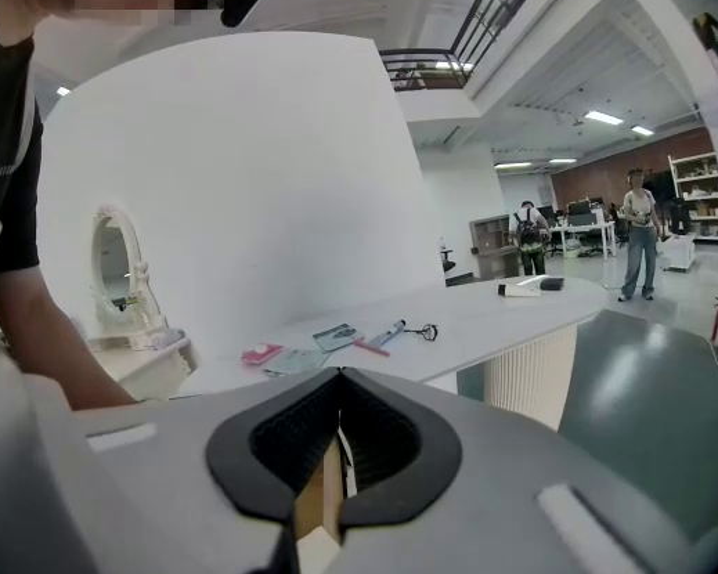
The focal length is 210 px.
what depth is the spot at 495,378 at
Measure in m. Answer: The spot at 495,378 lies at roughly 0.584 meters from the camera.
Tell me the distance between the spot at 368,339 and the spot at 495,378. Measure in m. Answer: The vector from the spot at 368,339 to the spot at 495,378 has a length of 0.450 meters.
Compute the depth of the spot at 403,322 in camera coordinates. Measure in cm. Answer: From where the picture was taken, the spot at 403,322 is about 53.6 centimeters away.
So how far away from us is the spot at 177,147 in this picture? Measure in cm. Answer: Relative to the camera, the spot at 177,147 sits at a depth of 67.5 centimeters.
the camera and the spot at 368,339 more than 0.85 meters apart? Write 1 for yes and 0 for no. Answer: 0
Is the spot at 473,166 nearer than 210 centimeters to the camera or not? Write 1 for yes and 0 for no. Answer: 0
